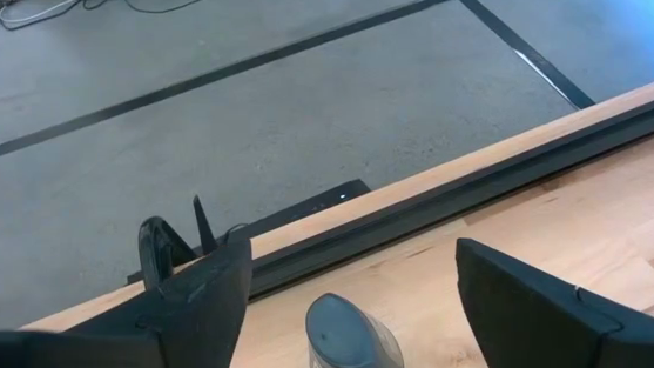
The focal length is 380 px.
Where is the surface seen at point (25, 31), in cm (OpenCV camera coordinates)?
(-190.1, -96.1, 237.5)

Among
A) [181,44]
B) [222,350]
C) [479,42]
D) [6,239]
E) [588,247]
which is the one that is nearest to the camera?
[222,350]

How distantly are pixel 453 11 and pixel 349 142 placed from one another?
972 mm

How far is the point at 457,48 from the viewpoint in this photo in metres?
1.74

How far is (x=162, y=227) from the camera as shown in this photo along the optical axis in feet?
0.86

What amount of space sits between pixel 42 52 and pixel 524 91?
2582mm

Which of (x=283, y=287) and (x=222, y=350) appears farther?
(x=283, y=287)

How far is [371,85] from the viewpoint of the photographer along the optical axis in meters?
1.68

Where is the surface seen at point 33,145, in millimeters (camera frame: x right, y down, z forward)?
(-1370, -180, 1752)

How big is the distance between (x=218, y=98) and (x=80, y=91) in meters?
0.80

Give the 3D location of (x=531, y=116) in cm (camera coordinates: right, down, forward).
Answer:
(78.5, -25.7, 145.9)

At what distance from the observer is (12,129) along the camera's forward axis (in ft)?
6.02

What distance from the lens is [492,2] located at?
1900mm

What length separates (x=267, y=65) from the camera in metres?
1.86

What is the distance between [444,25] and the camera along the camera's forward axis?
1849mm

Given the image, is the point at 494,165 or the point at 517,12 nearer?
the point at 494,165

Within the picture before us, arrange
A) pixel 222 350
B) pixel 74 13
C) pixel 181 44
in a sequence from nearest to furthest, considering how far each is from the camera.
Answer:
1. pixel 222 350
2. pixel 181 44
3. pixel 74 13

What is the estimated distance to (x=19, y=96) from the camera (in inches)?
78.04

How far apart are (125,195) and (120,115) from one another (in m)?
0.50

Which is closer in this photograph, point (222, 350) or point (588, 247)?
point (222, 350)

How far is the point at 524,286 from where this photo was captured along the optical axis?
0.249 feet

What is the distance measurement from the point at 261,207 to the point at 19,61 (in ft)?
6.24

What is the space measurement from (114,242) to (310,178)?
762 mm
